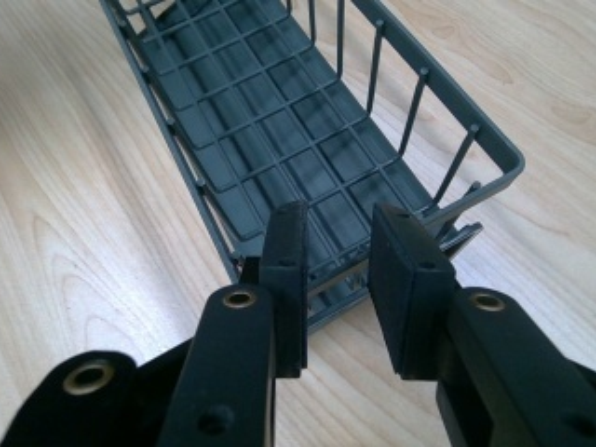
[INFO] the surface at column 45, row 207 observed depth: 248 mm.
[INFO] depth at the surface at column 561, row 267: 204 mm.
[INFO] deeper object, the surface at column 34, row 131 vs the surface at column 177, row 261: The surface at column 34, row 131.
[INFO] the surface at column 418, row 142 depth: 240 mm.
